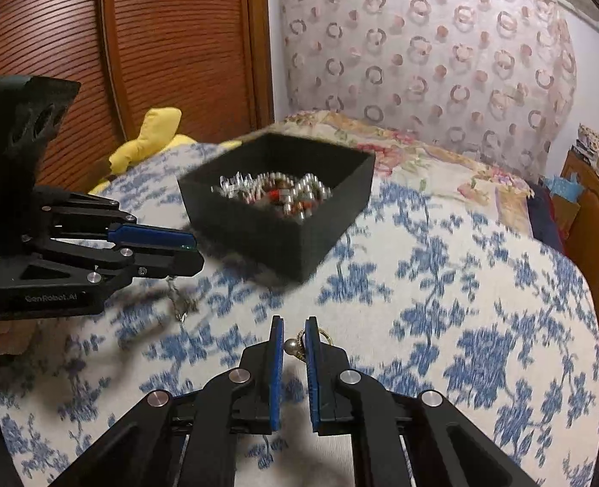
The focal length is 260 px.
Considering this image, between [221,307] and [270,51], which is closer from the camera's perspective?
[221,307]

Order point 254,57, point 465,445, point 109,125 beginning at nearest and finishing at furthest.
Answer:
point 465,445, point 109,125, point 254,57

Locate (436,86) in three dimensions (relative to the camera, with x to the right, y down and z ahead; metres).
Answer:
(0.974, -1.130, 1.443)

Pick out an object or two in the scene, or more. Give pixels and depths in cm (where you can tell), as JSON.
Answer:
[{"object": "small pearl earring", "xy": [294, 346], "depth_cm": 11.7}, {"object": "wooden sliding door", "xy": [125, 57]}, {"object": "yellow plush toy", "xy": [146, 143], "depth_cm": 56.5}, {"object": "chain", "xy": [176, 301]}]

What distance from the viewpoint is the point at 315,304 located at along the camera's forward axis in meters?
0.175

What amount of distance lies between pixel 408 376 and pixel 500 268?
14.6cm

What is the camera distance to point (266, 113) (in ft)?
4.977

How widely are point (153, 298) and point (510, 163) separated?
2187mm

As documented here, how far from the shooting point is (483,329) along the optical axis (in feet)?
0.488

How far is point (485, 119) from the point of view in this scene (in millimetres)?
1377

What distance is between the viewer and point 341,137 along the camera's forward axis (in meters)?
1.193

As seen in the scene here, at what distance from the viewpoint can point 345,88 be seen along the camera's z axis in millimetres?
1808

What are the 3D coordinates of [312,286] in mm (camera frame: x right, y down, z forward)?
(10, 31, 186)

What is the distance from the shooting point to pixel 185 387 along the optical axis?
13.0 cm

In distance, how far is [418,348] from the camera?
145mm

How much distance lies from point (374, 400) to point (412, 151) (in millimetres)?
1229

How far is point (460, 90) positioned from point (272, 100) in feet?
5.004

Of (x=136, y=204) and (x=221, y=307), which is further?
(x=136, y=204)
